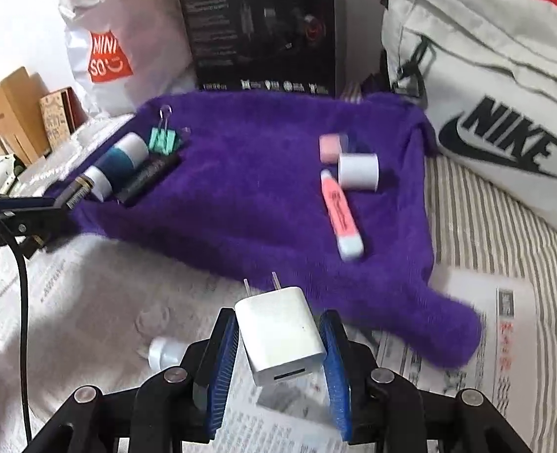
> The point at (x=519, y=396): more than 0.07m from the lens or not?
yes
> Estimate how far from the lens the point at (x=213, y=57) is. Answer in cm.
The point at (x=213, y=57) sits about 38cm away.
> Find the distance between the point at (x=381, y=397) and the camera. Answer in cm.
Its depth is about 7cm.
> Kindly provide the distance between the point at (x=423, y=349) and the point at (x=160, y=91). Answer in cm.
~46cm
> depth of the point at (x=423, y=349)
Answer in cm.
15cm or so.
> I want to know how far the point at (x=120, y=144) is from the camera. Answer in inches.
I'd estimate 11in.
